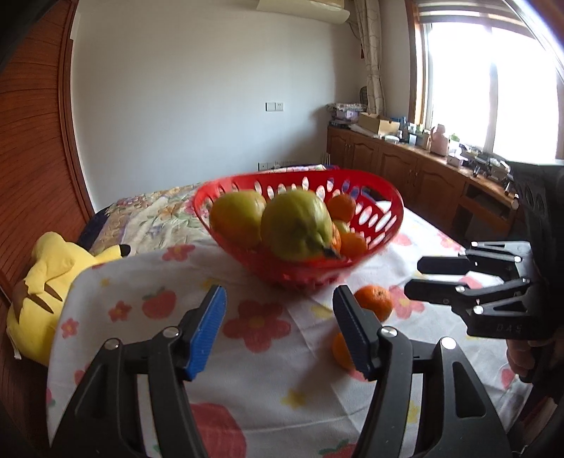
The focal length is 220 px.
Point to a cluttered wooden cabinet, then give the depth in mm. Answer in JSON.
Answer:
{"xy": [423, 166], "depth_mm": 1151}

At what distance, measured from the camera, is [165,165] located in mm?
1723

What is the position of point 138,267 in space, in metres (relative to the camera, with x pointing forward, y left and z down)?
(0.275, 0.215, 0.053)

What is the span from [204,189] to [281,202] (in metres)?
0.14

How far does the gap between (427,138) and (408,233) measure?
4.868ft

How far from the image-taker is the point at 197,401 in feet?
0.44

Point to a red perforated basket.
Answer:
(384, 215)

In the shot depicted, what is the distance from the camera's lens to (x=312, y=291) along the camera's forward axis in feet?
0.82

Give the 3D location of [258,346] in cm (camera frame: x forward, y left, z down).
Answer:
(19.0, 2.1, 11.1)

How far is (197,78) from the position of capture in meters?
1.40

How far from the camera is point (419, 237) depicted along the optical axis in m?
0.34

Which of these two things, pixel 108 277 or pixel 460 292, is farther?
pixel 108 277

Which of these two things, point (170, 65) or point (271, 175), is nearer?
point (271, 175)

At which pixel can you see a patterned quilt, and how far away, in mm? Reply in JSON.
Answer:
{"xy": [159, 215], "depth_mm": 947}

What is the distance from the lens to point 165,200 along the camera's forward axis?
1.07 m

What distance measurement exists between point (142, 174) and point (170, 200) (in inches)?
38.91

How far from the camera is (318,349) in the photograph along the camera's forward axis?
186 mm

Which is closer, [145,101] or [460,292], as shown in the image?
[460,292]

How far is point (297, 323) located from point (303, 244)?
11.3 centimetres

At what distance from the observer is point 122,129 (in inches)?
53.90

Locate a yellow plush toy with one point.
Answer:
[46,282]
